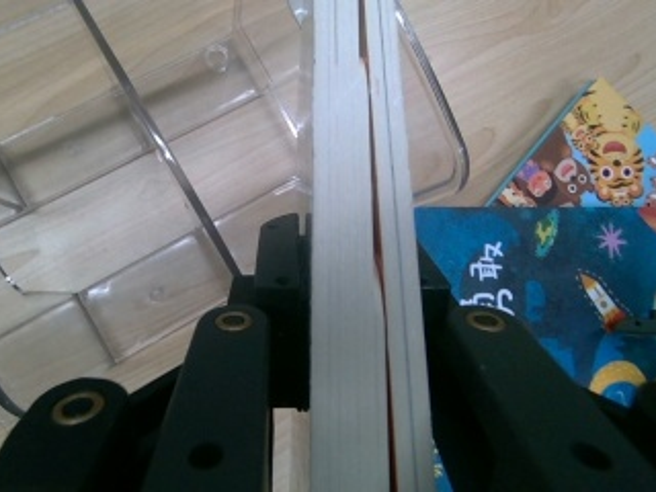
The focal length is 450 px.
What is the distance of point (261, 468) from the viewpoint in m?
0.05

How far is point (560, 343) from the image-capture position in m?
0.28

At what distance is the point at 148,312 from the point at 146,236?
1.75 inches

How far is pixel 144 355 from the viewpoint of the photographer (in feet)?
0.82

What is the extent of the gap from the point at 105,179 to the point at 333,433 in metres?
0.23

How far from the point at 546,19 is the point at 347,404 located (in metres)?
0.35

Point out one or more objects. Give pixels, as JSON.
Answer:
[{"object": "clear acrylic book stand", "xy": [107, 206]}]

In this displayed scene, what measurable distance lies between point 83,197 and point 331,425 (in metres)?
0.24

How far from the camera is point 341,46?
86 mm

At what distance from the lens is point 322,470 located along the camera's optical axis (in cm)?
6.5

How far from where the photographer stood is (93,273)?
24.5 cm

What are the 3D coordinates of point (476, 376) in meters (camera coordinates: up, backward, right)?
(-0.019, -0.066, 0.021)

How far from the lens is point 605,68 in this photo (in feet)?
1.11

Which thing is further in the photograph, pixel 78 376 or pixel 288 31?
pixel 288 31

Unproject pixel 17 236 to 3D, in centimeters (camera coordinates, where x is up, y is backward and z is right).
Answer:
(0.5, -23.6, -17.6)

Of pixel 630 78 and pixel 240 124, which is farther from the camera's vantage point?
pixel 630 78

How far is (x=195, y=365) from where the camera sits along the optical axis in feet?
0.21

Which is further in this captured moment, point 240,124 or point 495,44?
point 495,44
